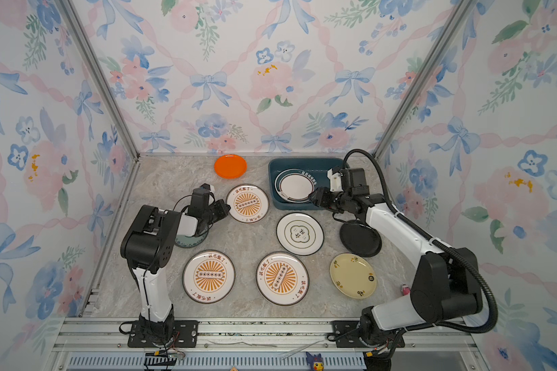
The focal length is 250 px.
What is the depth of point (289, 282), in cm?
84.8
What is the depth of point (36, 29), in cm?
67.0
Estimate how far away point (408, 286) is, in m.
0.84
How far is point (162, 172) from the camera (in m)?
1.16
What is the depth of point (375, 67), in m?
0.94
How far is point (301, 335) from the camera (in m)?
0.77
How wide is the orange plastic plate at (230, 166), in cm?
15.3
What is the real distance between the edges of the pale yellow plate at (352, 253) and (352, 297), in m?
0.15
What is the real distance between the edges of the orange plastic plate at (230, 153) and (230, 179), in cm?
13.2
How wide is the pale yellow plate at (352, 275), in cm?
15.0
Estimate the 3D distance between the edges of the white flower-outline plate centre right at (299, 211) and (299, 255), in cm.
17.7
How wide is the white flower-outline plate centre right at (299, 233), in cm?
18.6
